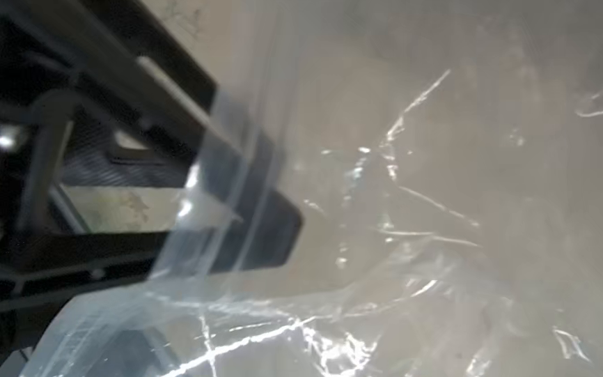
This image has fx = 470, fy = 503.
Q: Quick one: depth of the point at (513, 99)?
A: 22 cm
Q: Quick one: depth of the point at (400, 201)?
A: 26 cm
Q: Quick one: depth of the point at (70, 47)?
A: 9 cm
